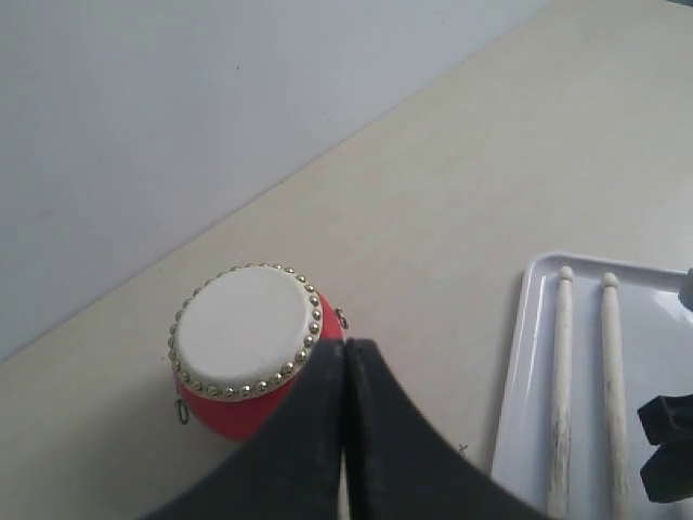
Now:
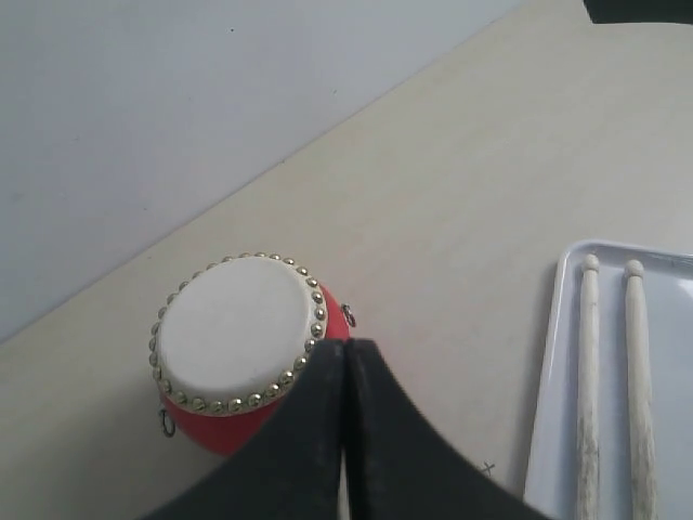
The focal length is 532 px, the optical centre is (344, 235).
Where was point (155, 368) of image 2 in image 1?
[174, 362]
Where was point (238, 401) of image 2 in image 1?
[247, 388]
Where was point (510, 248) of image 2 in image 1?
[484, 260]
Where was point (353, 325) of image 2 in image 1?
[345, 327]
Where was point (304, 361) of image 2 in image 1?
[304, 355]
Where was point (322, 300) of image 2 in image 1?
[318, 303]
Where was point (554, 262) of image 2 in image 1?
[521, 272]
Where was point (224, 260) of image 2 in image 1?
[232, 269]
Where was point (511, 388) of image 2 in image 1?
[483, 381]
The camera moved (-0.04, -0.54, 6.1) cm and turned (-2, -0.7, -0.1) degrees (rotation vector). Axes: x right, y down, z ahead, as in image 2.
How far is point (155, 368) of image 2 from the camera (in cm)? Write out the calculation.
Same point in image 1: (174, 362)
Lens distortion: small
Without the rotation = (174, 362) rotated by (2, 0.7, 0.1) degrees = (182, 342)
Shift in x = 182 - 155 = 27 px
Pixels from centre = 182 - 344 = -162 px
Depth = (focal length · move right - pixels from centre · move ahead) / shift = (532 · (-0.04) - (-162) · 6.1) / 27 = (-21.28 - (-988.2)) / 27 = 966.92 / 27 = 35.8 cm
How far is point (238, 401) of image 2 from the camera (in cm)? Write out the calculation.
Same point in image 1: (247, 388)
Lens distortion: small
Without the rotation = (247, 388) rotated by (2, 0.7, 0.1) degrees = (254, 368)
Shift in y = 368 - 401 = -33 px
Pixels from centre = 368 - 235 = 133 px
Depth = (focal length · move down - pixels from centre · move ahead) / shift = (532 · (-0.54) - 133 · 6.1) / (-33) = (-287.28 - 811.3) / (-33) = -1098.58 / (-33) = 33.3 cm
